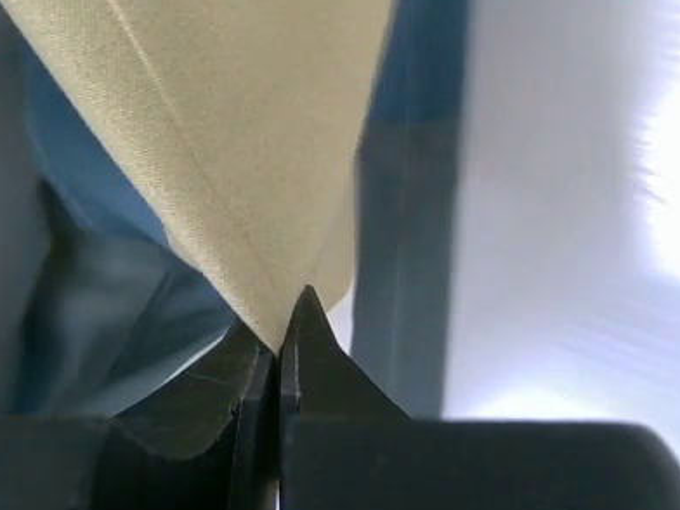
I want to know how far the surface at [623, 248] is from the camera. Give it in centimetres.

21.8 cm.

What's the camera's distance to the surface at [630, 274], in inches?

8.6 in.

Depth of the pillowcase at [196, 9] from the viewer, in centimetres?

10.7 cm.

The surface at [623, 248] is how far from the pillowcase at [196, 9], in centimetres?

16.3 cm.

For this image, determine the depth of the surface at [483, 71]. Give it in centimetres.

23.8 cm.

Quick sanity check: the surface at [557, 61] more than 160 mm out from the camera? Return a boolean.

True

